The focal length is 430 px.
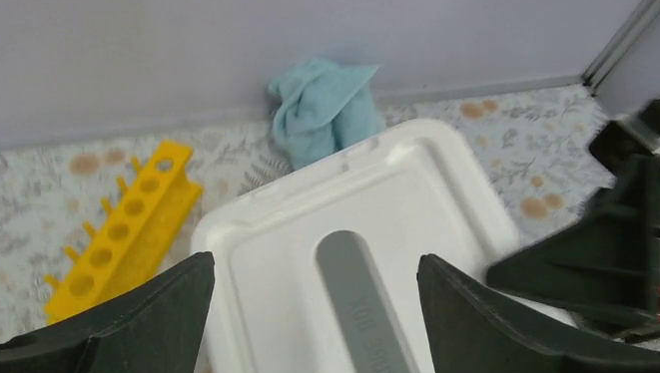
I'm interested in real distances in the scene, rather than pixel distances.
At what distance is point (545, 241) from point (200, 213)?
437 millimetres

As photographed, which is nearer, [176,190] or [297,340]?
[297,340]

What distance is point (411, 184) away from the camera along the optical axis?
295 millimetres

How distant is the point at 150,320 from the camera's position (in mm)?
93

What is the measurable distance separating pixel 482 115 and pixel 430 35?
0.174m

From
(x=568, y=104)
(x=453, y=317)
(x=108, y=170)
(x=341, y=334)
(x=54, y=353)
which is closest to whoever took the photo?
(x=54, y=353)

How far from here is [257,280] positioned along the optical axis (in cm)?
28.0

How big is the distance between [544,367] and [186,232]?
53.3cm

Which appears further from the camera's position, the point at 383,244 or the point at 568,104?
the point at 568,104

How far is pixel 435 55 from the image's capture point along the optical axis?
2.280ft

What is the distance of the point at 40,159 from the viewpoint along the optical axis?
1.924 ft

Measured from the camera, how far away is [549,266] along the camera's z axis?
0.243m

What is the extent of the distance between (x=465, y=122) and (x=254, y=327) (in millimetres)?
571

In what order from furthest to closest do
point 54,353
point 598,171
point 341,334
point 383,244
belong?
1. point 598,171
2. point 383,244
3. point 341,334
4. point 54,353

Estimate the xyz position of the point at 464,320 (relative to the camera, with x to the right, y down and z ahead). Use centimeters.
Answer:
(3.2, 3.2, 10.2)

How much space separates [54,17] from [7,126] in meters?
0.196

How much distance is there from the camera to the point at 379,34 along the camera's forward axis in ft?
2.072

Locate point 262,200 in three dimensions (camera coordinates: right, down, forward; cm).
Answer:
(-4.9, 1.1, 30.5)

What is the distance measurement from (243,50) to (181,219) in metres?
0.242

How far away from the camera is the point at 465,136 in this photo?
2.328 feet

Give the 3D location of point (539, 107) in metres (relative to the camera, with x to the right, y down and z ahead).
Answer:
(0.372, -0.141, 0.773)

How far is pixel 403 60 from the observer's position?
2.253 feet
